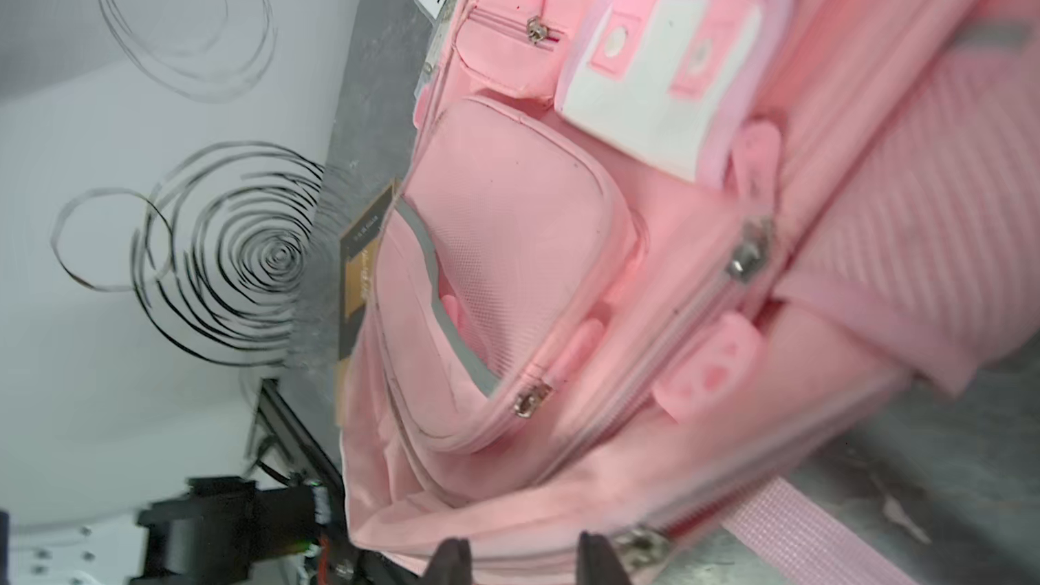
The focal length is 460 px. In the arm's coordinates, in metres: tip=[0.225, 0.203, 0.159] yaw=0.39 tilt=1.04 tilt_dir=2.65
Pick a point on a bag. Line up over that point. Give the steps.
Bag: at (590, 243)
Going straight down, the gripper lands at: (640, 525)
Error right in the image ≈ -0.031 m
Error up in the image ≈ 0.090 m
Image right, in the arm's axes = (cos(yaw), sin(yaw)) = (cos(0.39), sin(0.39)) = (0.925, 0.380)
Image up, in the arm's axes = (-sin(yaw), cos(yaw)) = (-0.380, 0.925)
Move = error right × image right + error up × image up = -0.031 × (0.925, 0.380) + 0.090 × (-0.380, 0.925) = (-0.063, 0.071) m
New position = tip + move = (0.225, 0.203) + (-0.063, 0.071) = (0.162, 0.274) m
Distance to move = √((-0.063)² + 0.071²) = 0.095 m
Lined up already (within 0.02 m)? 0.095 ≥ 0.02, so no
